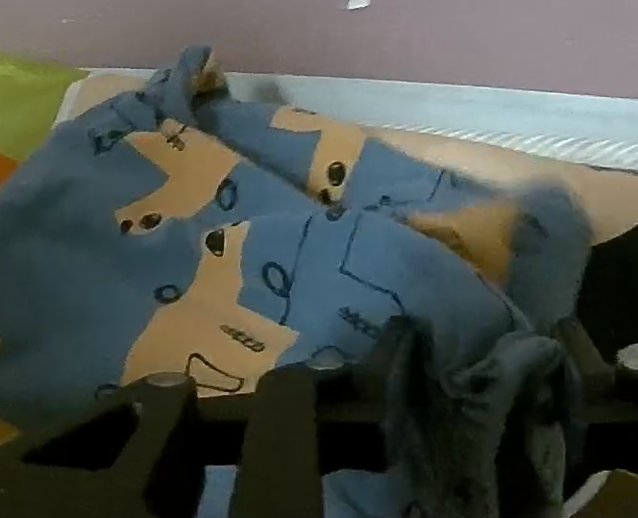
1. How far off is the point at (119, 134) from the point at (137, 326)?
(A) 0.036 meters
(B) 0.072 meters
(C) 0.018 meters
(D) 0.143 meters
(B)
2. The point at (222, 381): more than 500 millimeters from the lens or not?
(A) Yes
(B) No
(B)
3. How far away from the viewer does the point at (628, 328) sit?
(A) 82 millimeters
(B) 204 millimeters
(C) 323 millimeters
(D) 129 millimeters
(B)
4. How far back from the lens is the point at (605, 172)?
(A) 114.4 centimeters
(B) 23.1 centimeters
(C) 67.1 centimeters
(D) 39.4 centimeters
(B)
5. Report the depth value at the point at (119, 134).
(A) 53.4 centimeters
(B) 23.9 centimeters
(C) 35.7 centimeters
(B)
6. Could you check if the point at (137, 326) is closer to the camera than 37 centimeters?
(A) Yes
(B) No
(A)
